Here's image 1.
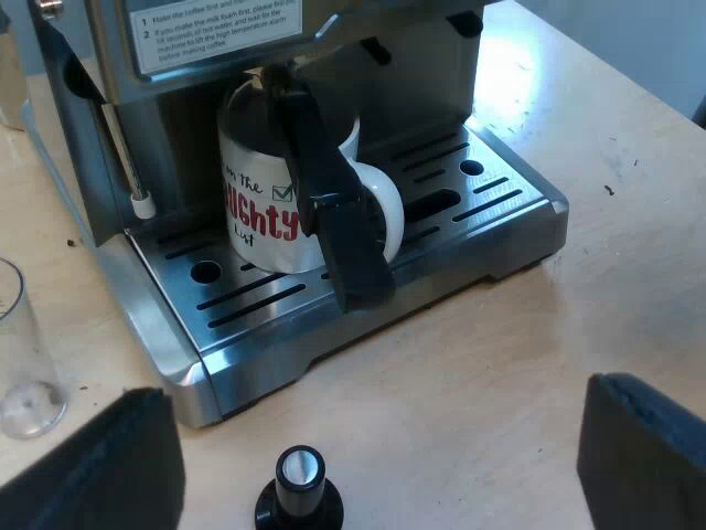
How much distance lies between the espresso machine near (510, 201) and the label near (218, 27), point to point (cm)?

28.9 centimetres

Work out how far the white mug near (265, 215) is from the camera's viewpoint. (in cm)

38.7 centimetres

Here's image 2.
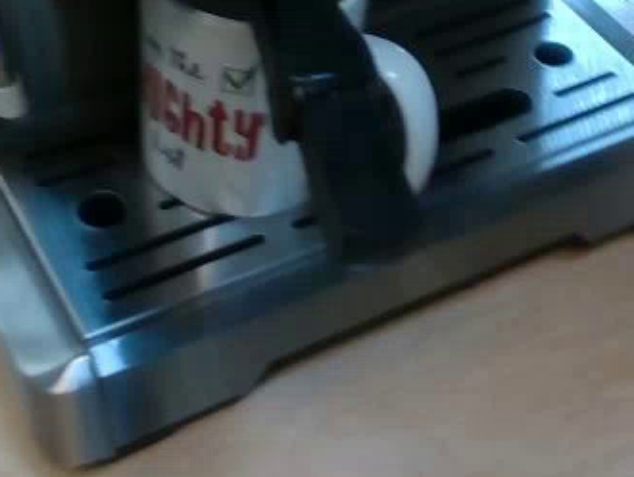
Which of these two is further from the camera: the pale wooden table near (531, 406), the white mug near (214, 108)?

the pale wooden table

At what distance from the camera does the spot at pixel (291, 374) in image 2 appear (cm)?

46.7 centimetres

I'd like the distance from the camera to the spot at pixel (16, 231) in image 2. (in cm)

43.1 centimetres

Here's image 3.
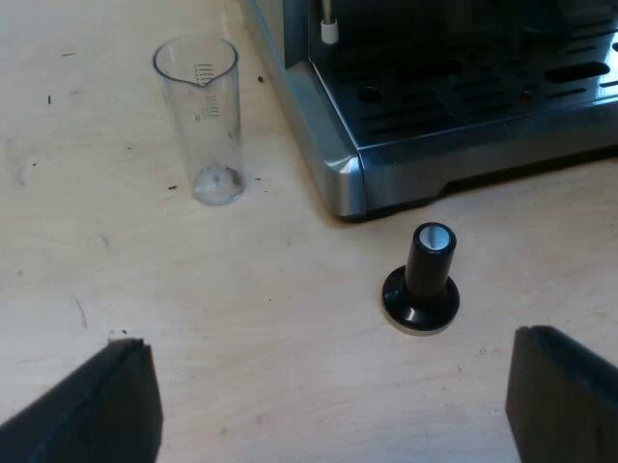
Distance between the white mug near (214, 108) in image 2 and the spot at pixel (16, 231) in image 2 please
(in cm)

9.2 centimetres

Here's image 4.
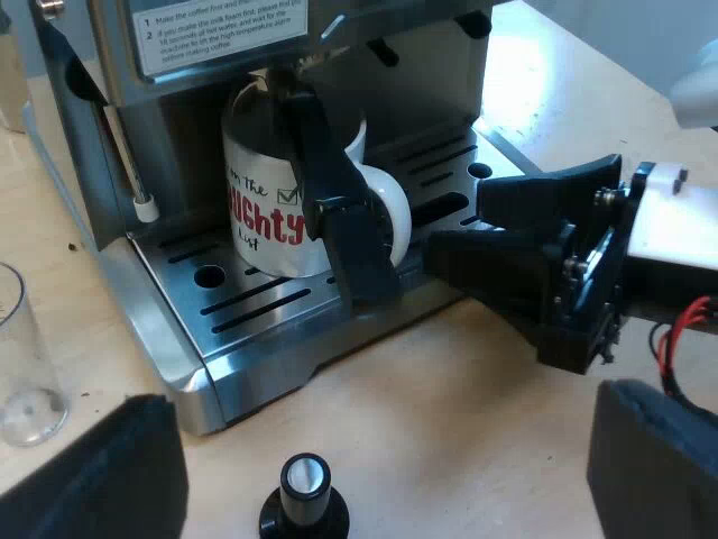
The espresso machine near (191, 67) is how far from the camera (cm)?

25.6 centimetres

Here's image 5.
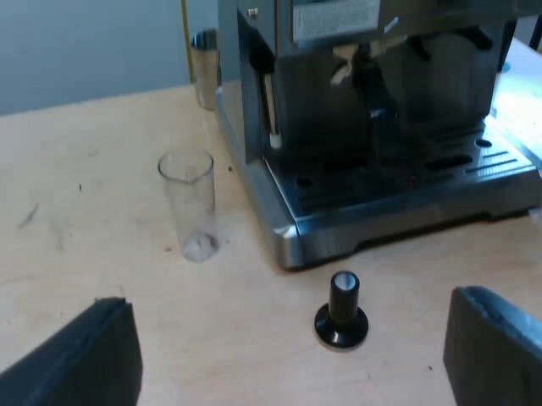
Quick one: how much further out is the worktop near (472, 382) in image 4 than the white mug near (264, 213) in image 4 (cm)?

7.2 centimetres

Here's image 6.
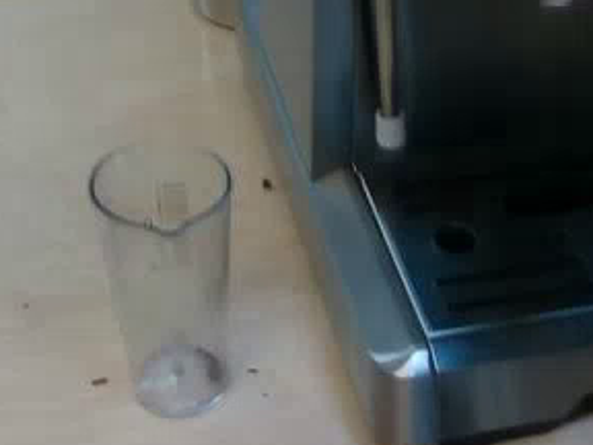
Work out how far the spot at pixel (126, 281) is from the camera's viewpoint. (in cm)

47.6 centimetres

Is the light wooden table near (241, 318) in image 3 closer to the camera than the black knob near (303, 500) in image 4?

nope

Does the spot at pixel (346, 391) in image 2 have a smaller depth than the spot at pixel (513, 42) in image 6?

yep

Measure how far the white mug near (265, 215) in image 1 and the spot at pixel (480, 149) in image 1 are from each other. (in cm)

21.6 centimetres

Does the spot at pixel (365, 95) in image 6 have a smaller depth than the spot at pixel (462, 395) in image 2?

nope

